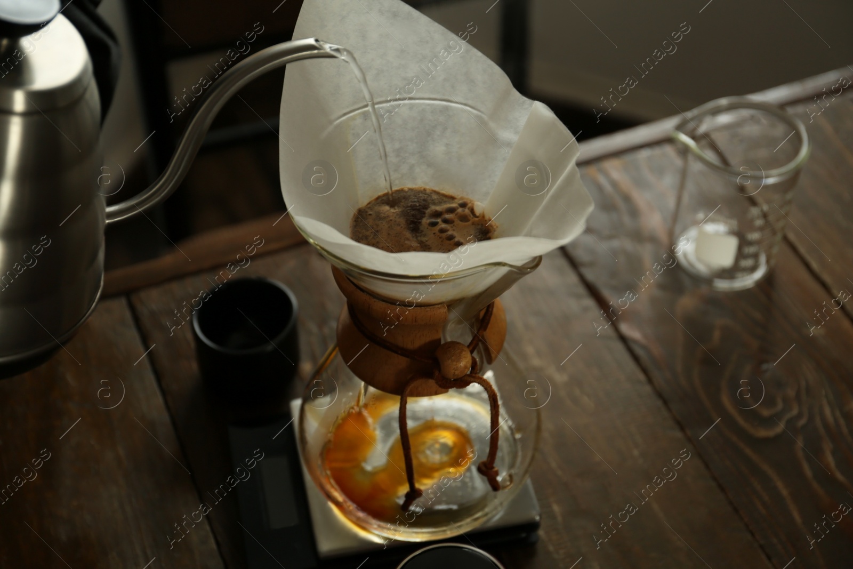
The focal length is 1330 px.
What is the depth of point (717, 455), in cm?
82.0
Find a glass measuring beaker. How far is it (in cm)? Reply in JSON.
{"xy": [736, 187], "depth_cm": 92.9}
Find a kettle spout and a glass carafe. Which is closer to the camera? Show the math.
Kettle spout: pixel (211, 112), depth ≈ 65.7 cm
Glass carafe: pixel (432, 415), depth ≈ 79.4 cm
Depths: 65.7 < 79.4
Closer: kettle spout
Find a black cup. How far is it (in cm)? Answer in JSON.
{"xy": [247, 339], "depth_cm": 85.9}
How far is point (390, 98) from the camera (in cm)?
72.3
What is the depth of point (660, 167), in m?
0.984
